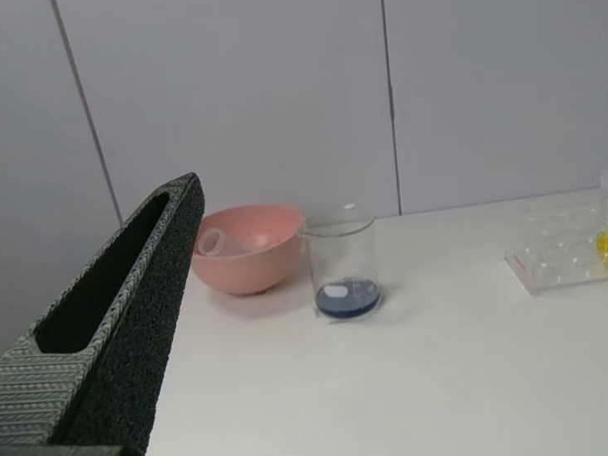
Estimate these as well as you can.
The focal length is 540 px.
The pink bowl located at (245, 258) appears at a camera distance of 60 cm.
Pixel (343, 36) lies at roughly 68 cm from the camera.
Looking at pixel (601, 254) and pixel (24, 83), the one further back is pixel (24, 83).
